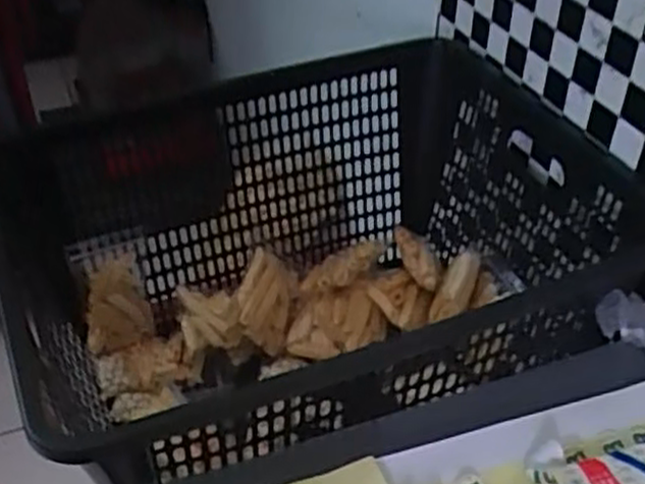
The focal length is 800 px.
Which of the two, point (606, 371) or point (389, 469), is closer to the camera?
point (389, 469)

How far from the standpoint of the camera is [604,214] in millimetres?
770

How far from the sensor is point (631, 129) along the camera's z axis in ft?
2.44

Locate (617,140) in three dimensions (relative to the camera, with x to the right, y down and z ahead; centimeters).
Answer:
(28.1, -9.7, 76.4)

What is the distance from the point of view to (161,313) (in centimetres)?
95.2

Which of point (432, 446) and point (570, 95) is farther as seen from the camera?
point (570, 95)

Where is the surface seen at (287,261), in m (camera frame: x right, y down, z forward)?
(-0.044, 0.025, 0.996)

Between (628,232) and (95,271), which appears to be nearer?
(628,232)

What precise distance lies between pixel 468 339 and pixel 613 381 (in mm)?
147

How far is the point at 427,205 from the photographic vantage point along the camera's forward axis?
1029 millimetres

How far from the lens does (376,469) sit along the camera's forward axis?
0.59 metres

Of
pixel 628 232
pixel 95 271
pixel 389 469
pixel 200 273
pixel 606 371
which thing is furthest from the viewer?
pixel 200 273

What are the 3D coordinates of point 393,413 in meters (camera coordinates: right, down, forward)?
(0.058, 0.139, 0.645)

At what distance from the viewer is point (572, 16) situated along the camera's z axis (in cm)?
81.5

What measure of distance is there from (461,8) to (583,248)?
0.37m

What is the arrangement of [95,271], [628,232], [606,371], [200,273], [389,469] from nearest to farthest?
[389,469] → [606,371] → [628,232] → [95,271] → [200,273]

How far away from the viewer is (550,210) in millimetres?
844

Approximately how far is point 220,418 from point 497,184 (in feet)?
1.66

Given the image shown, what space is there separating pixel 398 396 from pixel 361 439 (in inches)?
2.15

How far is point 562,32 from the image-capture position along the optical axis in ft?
2.72

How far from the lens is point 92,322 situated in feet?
2.85

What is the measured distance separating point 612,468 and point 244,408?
0.28m

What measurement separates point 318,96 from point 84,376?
399 millimetres
